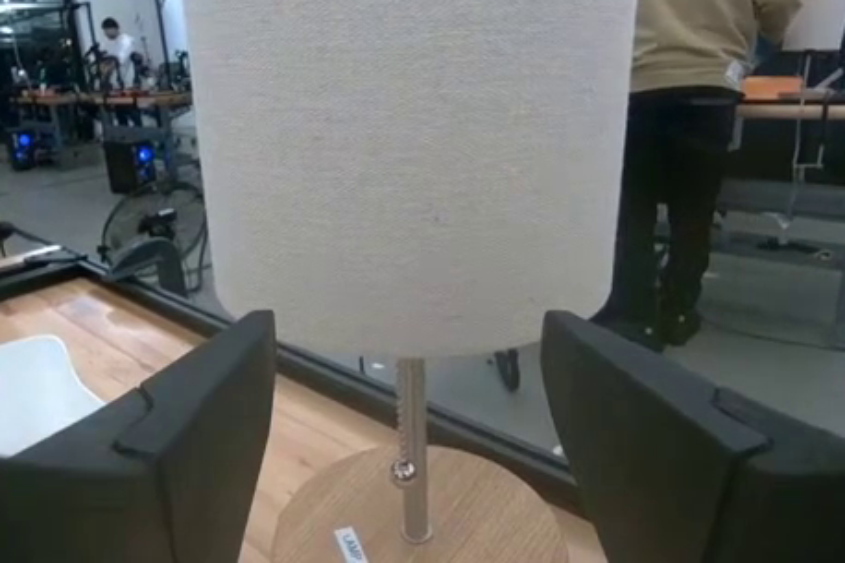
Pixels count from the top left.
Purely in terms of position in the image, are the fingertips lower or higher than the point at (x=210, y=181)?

The fingertips are lower in the image.

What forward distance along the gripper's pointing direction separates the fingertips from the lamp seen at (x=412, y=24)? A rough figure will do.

Looks like 3in.

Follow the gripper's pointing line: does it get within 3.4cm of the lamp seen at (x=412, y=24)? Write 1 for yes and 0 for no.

0

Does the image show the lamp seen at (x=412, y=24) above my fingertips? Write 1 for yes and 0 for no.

1.

